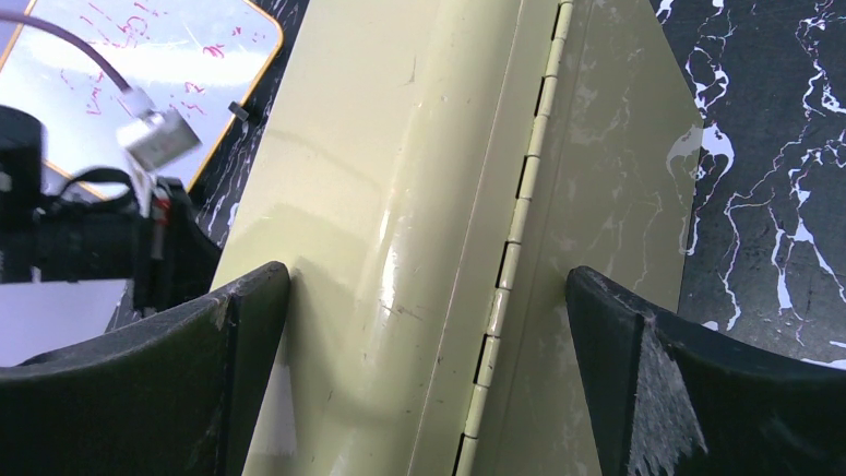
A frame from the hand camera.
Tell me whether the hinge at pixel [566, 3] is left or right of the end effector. Right.
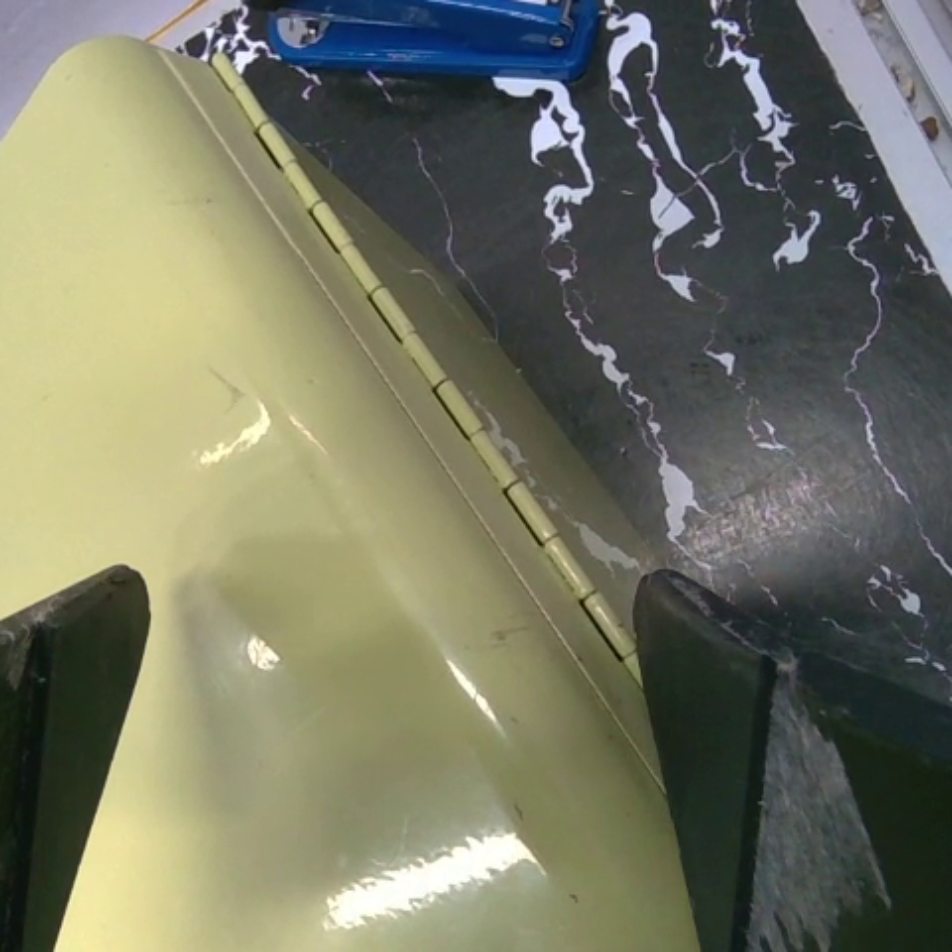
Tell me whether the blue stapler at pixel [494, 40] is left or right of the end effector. Right.
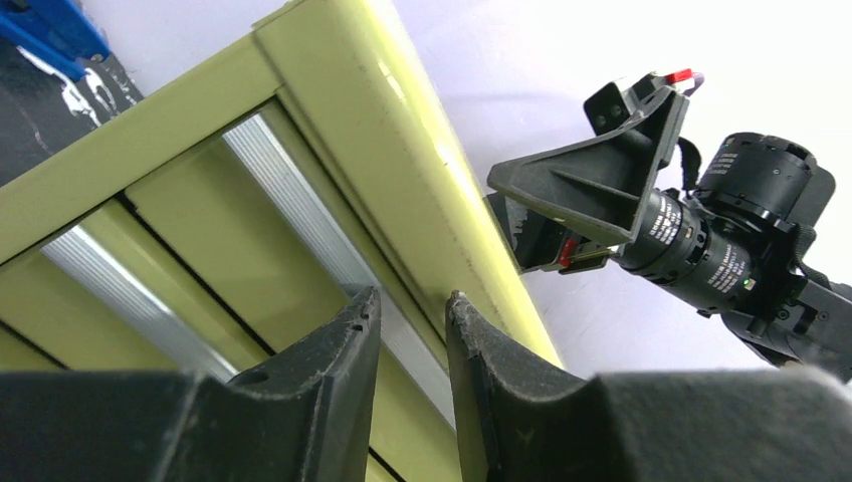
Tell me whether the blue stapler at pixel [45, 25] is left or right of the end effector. Left.
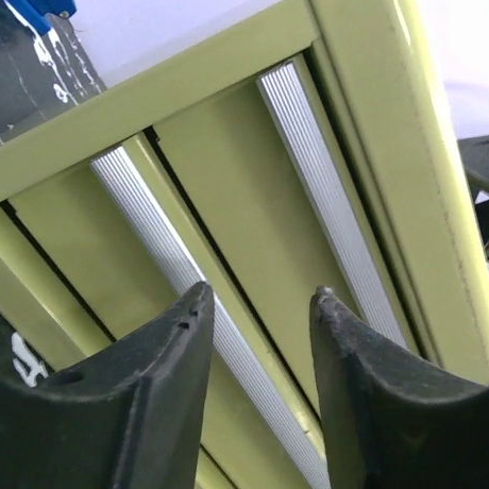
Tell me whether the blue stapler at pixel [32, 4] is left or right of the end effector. Left.
